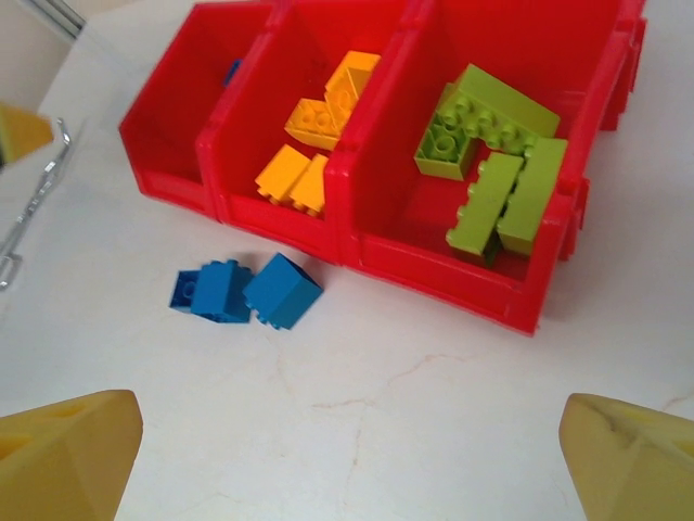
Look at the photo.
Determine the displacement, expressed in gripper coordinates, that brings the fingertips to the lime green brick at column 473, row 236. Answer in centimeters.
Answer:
Right: 6.8 centimeters; down: 2.2 centimeters; forward: 14.9 centimeters
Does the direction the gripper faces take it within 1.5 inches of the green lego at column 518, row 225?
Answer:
No
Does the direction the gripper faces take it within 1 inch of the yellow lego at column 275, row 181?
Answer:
No
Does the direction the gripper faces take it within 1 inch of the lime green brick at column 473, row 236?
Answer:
No
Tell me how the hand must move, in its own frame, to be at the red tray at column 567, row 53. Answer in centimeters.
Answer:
Right: 12.6 centimeters; up: 6.9 centimeters; forward: 20.5 centimeters
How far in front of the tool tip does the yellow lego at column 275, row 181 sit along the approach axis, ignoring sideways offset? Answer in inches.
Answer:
9.6 inches
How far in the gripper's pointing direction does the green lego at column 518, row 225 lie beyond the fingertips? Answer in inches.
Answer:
5.6 inches
